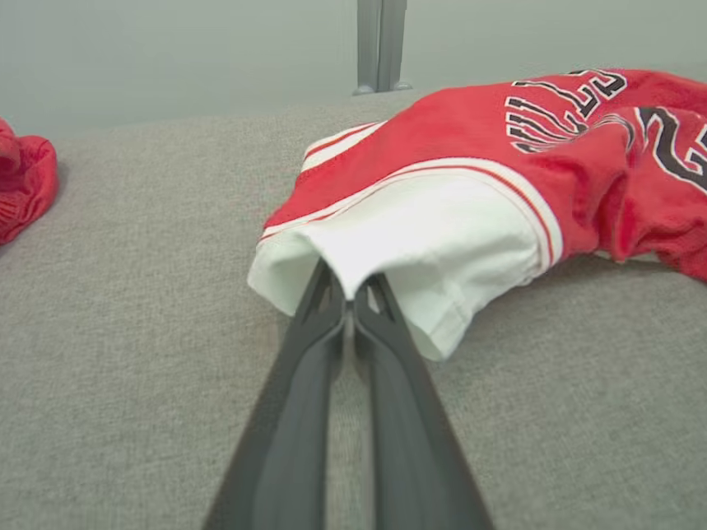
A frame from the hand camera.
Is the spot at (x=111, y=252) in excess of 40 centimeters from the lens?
No.
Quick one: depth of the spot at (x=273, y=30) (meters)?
Roughly 0.555 meters.
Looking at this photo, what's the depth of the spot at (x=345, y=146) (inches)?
I'd say 9.6 inches.
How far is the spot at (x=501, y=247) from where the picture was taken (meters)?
0.132 meters or so.
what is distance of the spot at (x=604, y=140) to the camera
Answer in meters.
I'd estimate 0.175 meters.
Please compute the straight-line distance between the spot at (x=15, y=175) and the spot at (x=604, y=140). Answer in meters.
About 0.332 meters apart.
